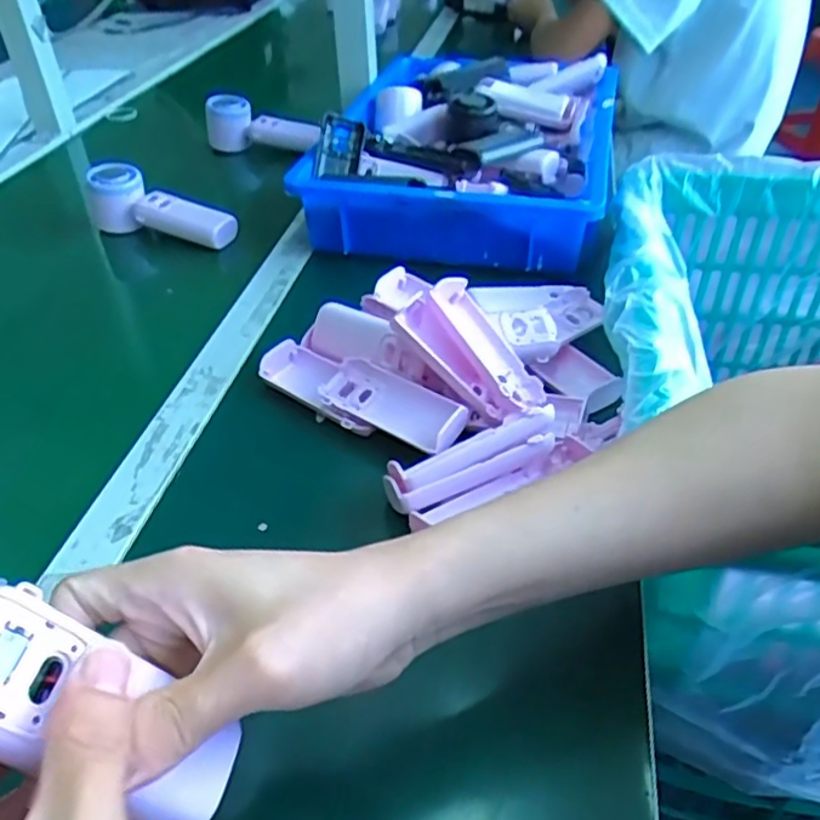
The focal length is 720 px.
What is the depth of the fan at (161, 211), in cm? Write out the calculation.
Opposite edges: (86, 194), (236, 218)
Physical size ≈ 15.6 cm
Size in pixels = √((236 - 86)² + (218 - 194)²) = 152 px
Distance = focal length × physical size / size in pixels = 720 × 15.6 / 152 = 73.9 cm
